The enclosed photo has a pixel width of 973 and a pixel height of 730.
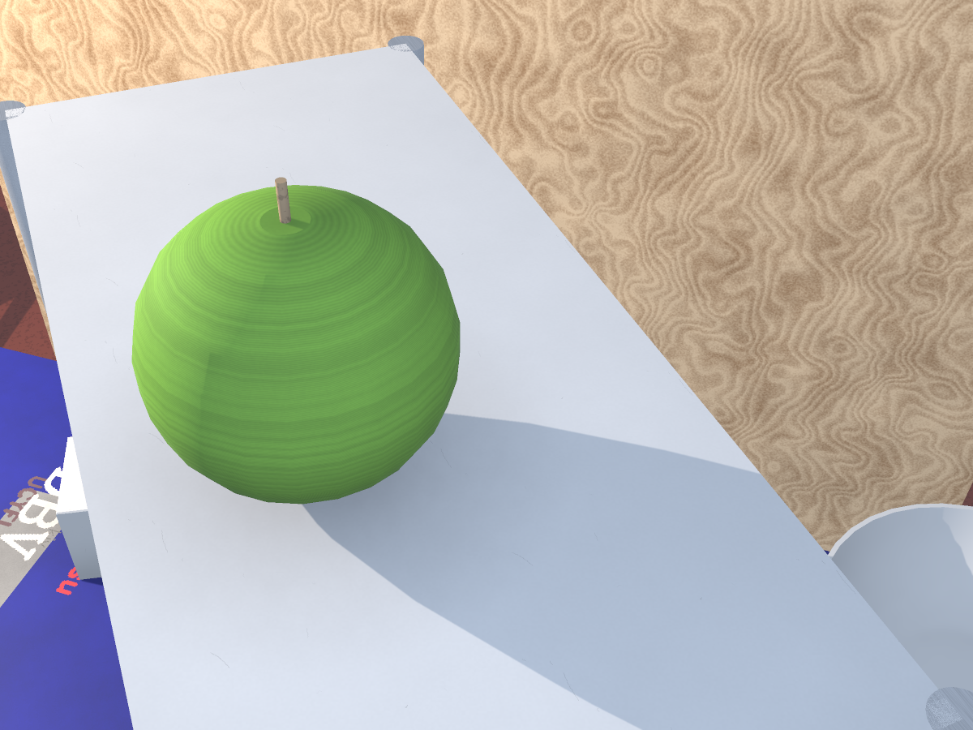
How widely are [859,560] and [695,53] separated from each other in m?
0.427

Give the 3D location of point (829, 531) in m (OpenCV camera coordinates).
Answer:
(0.368, 0.179, 1.168)

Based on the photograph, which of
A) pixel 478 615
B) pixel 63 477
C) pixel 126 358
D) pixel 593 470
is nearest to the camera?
pixel 478 615

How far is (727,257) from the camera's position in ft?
3.235

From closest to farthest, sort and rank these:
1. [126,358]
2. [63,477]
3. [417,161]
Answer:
[126,358]
[417,161]
[63,477]

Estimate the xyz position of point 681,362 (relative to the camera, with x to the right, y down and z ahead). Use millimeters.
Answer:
(194, -2, 1081)

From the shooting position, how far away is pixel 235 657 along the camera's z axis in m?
0.238

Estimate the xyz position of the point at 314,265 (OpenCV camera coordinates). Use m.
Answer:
(-0.036, -0.021, 0.230)

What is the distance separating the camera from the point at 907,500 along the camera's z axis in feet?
3.628

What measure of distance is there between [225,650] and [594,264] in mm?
828

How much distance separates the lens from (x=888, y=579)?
67.7 centimetres

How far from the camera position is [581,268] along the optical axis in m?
0.347

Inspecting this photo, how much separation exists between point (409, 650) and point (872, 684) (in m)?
0.101

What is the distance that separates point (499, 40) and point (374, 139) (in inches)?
21.67

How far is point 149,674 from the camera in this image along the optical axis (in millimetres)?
234

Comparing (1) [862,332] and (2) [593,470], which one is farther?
(1) [862,332]

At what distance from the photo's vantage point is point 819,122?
878mm

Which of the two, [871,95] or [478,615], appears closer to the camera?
[478,615]

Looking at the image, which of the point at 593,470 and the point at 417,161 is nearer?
the point at 593,470

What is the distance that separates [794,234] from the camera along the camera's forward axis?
0.951 metres

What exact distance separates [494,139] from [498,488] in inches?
29.24

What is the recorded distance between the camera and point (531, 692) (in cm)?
23.3

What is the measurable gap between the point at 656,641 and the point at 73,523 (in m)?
0.500
